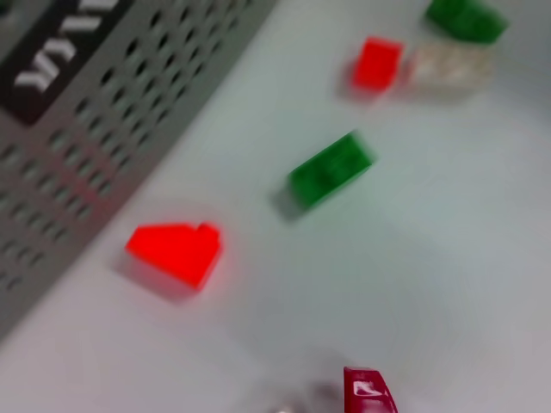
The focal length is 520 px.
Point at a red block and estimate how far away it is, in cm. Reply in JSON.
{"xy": [181, 249], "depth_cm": 19.8}
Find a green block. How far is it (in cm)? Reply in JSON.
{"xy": [341, 163], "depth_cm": 21.0}
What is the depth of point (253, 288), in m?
0.209
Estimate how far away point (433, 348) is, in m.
0.204
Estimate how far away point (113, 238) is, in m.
0.213
